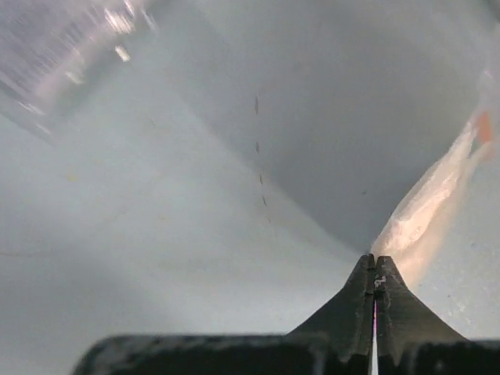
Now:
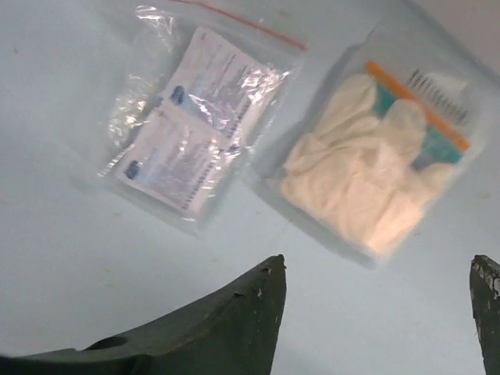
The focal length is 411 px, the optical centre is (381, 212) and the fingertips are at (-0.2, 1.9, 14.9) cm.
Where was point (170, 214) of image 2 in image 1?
[0, 94]
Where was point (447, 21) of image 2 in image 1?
out of view
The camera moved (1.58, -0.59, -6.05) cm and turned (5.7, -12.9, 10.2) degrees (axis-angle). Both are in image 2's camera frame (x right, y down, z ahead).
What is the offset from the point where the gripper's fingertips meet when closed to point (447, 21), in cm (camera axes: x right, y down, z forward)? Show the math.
In image 1: out of view, so can't triangulate
Estimated depth ~ 22.5 cm
Right of the camera = (x - centre x) * depth / focal length = (447 - 381) * 22.5 / 411 = 3.6 cm
Down from the camera = (y - centre y) * depth / focal length = (21 - 212) * 22.5 / 411 = -10.5 cm
From the fingertips = (right, down, depth) - fingertips = (3.6, -10.5, 22.5) - (-0.2, 1.9, 14.9) = (3.8, -12.4, 7.6) cm
Would the fingertips close on that exact spot? no
